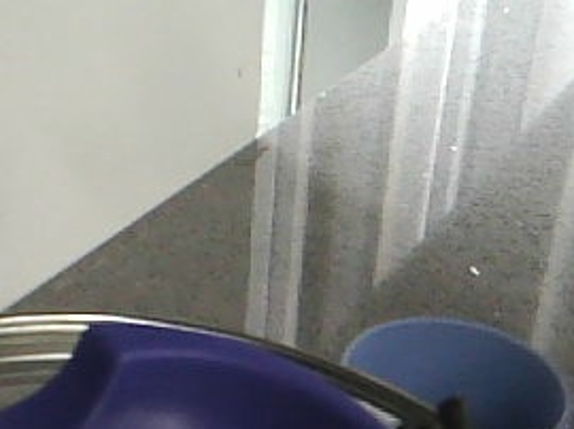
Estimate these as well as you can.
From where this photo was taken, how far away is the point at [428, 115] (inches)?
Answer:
34.8 inches
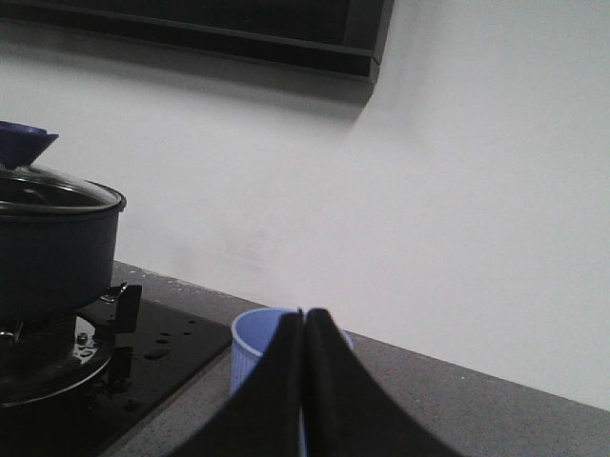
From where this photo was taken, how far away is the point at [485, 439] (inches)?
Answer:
17.3 inches
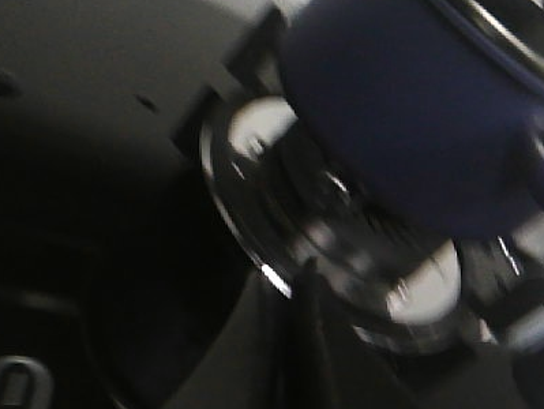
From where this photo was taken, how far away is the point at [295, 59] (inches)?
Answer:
11.4 inches
